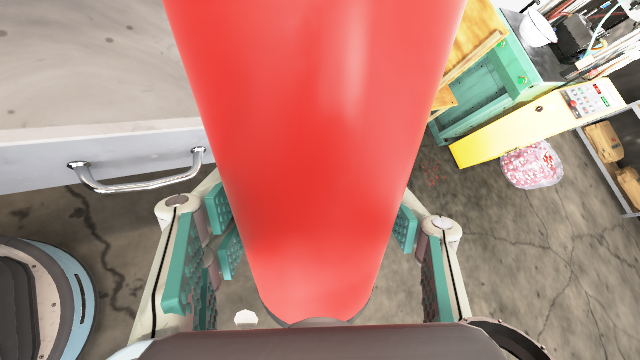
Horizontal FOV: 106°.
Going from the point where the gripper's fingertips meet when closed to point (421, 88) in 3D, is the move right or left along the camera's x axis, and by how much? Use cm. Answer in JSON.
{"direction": "right", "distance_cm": 2.6}

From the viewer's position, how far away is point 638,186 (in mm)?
2737

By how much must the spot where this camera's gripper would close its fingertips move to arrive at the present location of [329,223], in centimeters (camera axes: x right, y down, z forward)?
(0.6, 0.2, -6.1)

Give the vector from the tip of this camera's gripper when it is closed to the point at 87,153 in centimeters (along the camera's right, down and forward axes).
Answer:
(-25.8, -4.1, 13.9)

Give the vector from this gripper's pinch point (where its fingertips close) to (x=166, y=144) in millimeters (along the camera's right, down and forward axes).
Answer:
(-192, -56, 174)

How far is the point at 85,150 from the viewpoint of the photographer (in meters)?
0.265

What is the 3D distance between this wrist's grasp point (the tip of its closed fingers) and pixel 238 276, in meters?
1.037

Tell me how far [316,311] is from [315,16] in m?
0.114

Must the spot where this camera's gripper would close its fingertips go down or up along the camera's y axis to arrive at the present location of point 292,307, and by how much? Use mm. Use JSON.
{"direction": "down", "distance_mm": 48}

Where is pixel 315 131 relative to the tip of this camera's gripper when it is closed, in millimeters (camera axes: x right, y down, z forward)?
(2, -22, -81)

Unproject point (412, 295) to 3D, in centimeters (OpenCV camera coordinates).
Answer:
(51.3, 64.1, 134.2)

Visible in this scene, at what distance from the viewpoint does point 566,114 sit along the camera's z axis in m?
1.298

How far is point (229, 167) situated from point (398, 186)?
51 millimetres

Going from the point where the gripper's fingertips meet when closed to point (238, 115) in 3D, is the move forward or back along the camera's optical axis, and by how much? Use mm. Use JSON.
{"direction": "back", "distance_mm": 79}

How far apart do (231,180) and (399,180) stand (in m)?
0.051

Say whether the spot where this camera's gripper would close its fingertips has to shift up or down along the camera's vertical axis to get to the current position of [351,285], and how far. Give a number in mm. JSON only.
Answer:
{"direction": "down", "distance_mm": 34}

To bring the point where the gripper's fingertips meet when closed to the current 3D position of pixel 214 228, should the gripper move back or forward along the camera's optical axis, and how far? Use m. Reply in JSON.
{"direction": "back", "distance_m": 0.034}

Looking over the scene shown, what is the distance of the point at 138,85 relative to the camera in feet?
1.286

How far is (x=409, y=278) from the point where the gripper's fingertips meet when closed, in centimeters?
144.7

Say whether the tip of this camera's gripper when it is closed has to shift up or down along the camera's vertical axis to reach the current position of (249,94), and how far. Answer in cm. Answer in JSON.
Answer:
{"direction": "up", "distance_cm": 2.9}
